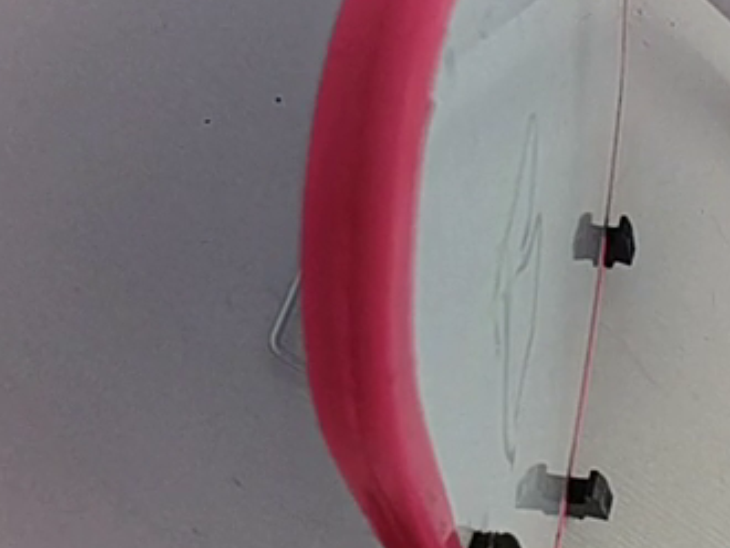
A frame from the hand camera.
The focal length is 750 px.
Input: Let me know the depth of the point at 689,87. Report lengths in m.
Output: 0.569 metres
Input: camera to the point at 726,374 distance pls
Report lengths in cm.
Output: 42.8 centimetres
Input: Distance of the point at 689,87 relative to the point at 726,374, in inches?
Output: 10.4 inches
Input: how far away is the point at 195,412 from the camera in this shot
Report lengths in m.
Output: 0.291 metres
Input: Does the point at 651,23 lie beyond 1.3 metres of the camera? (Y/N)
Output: N
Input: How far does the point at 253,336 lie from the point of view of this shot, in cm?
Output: 31.6 centimetres
